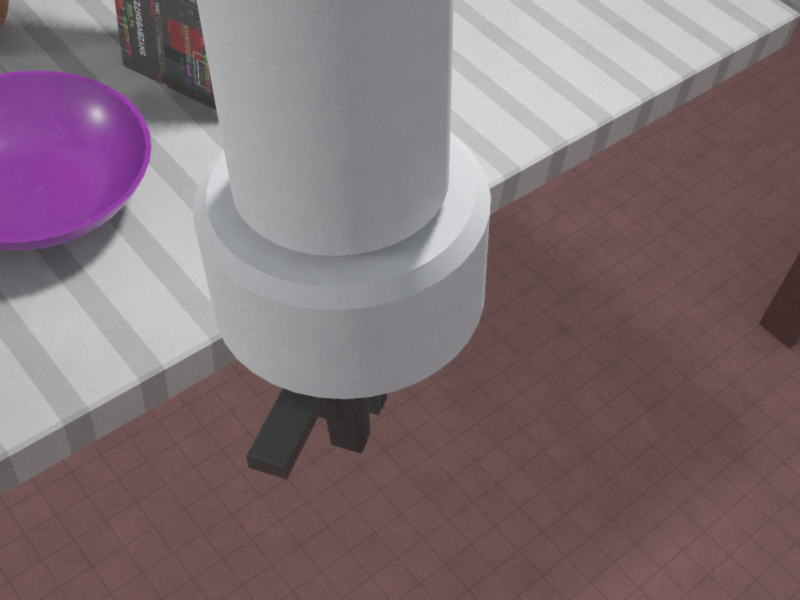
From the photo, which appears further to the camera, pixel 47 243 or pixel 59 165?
pixel 59 165

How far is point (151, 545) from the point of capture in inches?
52.72

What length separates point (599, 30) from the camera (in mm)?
731

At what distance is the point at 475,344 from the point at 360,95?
139.6 centimetres

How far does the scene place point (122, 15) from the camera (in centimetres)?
63.0

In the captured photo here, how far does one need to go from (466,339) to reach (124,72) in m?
0.465

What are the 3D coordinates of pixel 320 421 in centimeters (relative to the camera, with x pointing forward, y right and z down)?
(147.6, -11.0, 16.8)

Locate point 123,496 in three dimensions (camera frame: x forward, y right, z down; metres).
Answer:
(1.378, -0.357, 0.253)

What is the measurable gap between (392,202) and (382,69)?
3.4 centimetres

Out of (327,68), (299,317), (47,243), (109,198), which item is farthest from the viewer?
(109,198)

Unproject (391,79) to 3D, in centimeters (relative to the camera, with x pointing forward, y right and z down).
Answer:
(19.8, -0.2, -4.1)

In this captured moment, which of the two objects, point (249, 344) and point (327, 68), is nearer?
point (327, 68)

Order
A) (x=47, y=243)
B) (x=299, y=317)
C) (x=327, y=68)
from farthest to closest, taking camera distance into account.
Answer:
(x=47, y=243) → (x=299, y=317) → (x=327, y=68)

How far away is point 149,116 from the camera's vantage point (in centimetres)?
63.6

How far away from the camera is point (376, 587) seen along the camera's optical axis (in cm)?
133.1

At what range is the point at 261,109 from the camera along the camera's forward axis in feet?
0.666

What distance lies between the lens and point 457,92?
67.6 centimetres

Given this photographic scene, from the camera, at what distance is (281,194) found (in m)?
0.218

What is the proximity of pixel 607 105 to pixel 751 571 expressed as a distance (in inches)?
36.09

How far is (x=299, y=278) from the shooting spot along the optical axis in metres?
0.228

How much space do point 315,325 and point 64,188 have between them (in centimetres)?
39.9

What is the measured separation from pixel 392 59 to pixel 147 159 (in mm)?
394

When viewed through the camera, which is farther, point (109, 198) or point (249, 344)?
point (109, 198)
